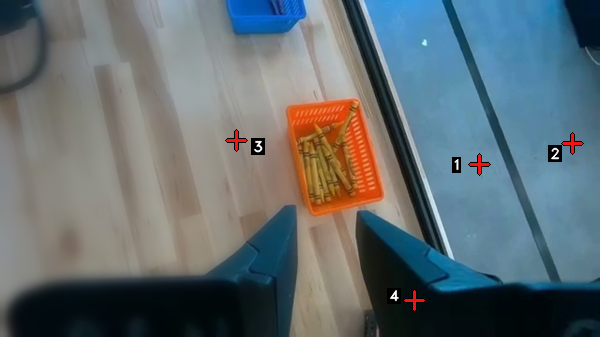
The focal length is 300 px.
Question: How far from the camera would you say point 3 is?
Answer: About 0.440 m from the camera.

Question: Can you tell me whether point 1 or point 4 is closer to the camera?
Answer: Point 4 is closer to the camera.

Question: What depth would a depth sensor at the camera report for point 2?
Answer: The depth is 1.967 m.

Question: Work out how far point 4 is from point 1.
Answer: About 1.903 m apart.

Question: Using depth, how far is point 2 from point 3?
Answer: I'd say 2.403 m.

